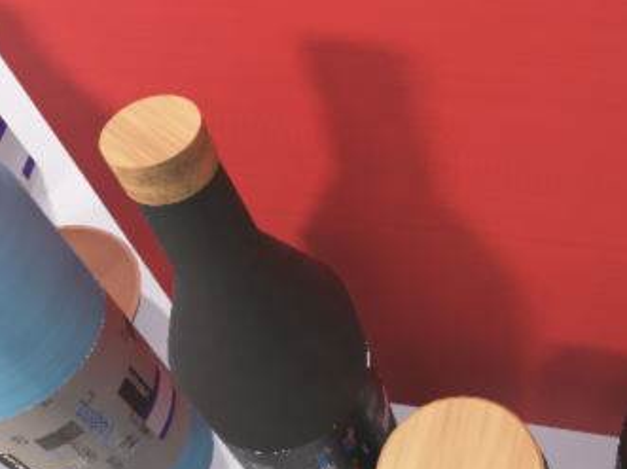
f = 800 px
What's the depth of the spot at (21, 212) in this frame in inches?
Answer:
Looks like 13.6 inches.
What's the depth of the spot at (618, 303) in this frame in inches?
Answer:
Looks like 13.6 inches.
What's the depth of the spot at (459, 295) in this frame in inches?
Answer:
Looks like 15.0 inches.
What's the depth of the spot at (211, 241) in this frame in inches?
Answer:
Looks like 10.6 inches.
